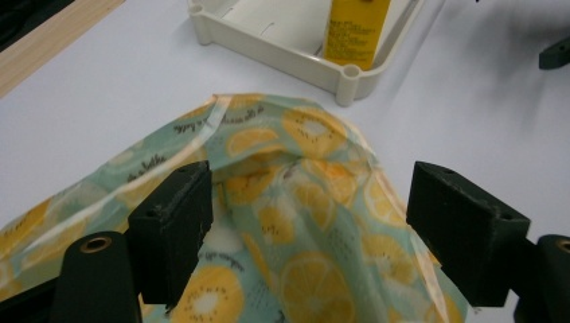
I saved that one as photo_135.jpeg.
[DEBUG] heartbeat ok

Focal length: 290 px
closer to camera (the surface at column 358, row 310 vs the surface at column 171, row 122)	the surface at column 358, row 310
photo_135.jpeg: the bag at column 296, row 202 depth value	16.8 cm
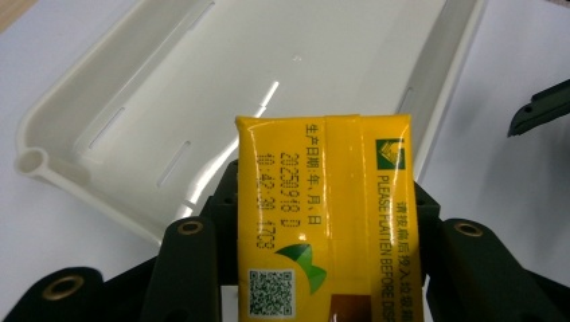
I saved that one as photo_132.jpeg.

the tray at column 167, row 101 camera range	21.0 cm
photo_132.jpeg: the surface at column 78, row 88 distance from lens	18.1 cm
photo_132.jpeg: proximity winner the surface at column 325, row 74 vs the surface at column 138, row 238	the surface at column 138, row 238
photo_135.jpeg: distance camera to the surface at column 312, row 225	15.7 cm
